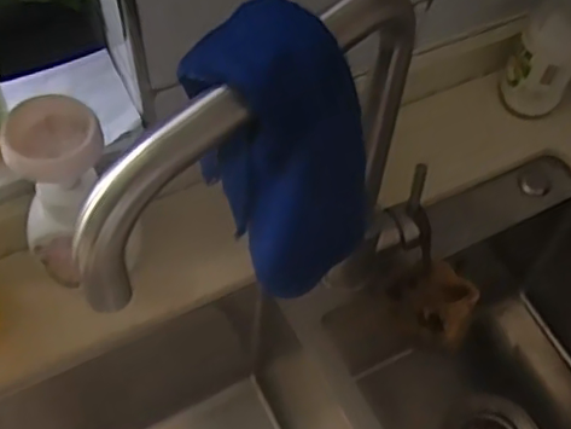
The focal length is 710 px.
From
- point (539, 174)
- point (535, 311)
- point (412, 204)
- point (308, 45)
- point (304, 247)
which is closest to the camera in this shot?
point (308, 45)

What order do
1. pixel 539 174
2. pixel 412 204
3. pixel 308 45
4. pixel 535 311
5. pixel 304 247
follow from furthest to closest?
1. pixel 535 311
2. pixel 539 174
3. pixel 412 204
4. pixel 304 247
5. pixel 308 45

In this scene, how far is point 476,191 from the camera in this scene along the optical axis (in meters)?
0.729

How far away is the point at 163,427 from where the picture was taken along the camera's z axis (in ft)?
2.521

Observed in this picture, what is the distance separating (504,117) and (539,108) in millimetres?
41

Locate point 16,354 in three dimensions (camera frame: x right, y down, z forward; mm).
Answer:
(-221, 115, 585)

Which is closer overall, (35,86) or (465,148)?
(35,86)

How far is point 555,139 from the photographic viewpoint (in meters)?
0.729

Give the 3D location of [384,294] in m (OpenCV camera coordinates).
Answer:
(0.084, 0.068, 0.604)

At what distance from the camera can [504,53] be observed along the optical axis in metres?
0.730

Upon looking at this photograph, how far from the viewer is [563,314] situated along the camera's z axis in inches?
31.34

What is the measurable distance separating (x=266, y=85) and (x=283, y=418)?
521mm

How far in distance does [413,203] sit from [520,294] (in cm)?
32.3

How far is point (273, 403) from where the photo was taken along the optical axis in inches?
29.90

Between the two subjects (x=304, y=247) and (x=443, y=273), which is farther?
(x=443, y=273)

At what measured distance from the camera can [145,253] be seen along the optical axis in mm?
595

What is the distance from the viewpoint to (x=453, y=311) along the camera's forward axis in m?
0.599

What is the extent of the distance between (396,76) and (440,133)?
32.5 cm

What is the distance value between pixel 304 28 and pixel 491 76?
0.485 meters

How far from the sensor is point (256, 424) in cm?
75.7

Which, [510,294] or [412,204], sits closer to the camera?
[412,204]

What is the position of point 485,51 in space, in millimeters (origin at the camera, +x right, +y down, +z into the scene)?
(203, -164, 732)

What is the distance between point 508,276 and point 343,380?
1.154ft
